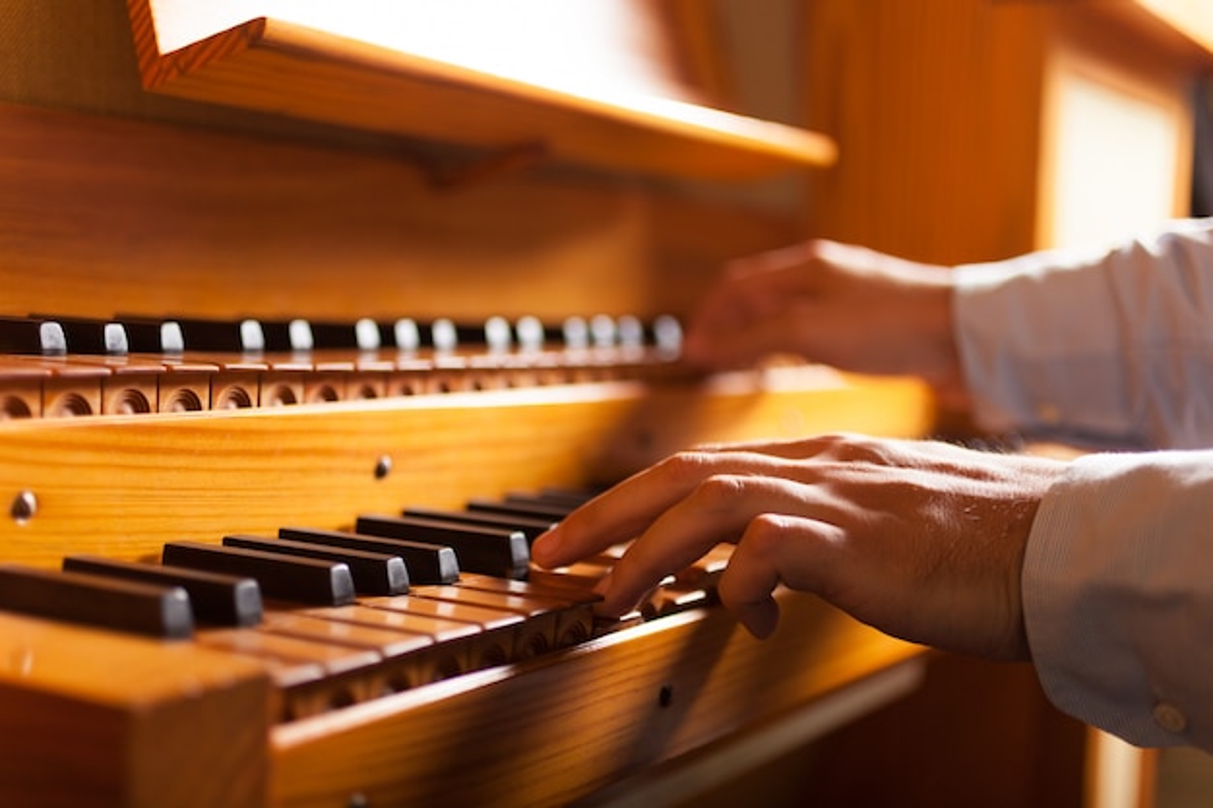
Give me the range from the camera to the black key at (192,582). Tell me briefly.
It's about 622 millimeters away.

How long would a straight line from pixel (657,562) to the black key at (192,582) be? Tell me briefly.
I'd say 166 millimeters.

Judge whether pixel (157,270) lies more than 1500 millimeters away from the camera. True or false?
false

